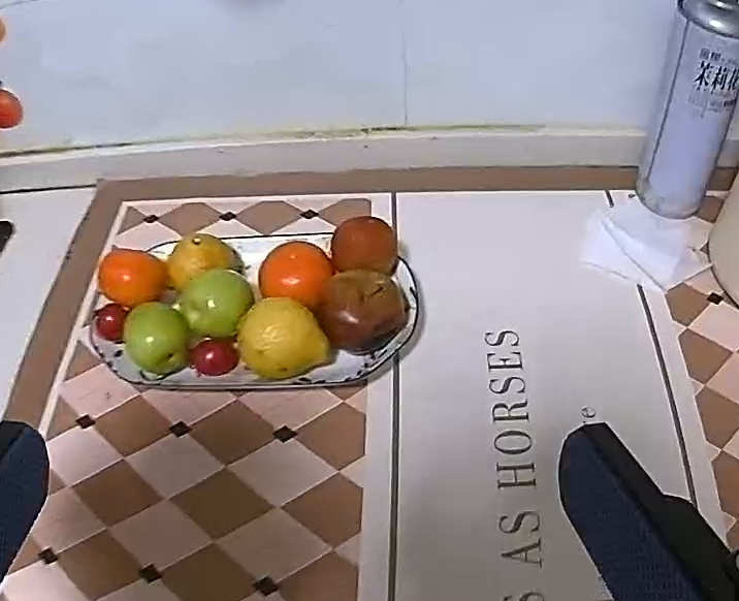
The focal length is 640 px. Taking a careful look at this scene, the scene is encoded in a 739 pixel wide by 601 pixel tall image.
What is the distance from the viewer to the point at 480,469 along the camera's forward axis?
453mm

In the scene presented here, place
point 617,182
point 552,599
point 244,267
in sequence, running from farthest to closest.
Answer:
point 617,182 → point 244,267 → point 552,599

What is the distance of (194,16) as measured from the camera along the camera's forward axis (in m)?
0.53

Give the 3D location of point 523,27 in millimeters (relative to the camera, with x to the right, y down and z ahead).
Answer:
(150, -251, 547)

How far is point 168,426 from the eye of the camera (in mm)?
483

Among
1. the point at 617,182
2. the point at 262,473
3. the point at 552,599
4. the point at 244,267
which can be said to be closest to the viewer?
the point at 552,599

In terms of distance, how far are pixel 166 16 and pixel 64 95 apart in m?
0.16

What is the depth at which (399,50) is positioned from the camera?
0.57 m

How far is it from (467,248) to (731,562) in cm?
52.7

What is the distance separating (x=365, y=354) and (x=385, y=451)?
81mm

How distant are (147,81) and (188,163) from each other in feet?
0.35

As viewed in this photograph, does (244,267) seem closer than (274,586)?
No

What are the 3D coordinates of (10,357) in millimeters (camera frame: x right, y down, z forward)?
(-332, 59, 527)

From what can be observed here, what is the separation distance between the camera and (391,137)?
638 mm

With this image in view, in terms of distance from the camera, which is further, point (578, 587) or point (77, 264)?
point (77, 264)

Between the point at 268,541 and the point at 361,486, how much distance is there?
0.08 m

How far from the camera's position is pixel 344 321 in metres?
0.47

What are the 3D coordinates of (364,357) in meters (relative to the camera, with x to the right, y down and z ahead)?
(-0.003, 0.045, 0.505)

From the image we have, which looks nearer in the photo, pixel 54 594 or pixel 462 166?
pixel 54 594

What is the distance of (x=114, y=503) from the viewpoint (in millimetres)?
439

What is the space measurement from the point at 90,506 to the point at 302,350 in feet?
0.67

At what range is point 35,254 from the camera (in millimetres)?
611

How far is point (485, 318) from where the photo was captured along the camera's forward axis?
1.774 feet
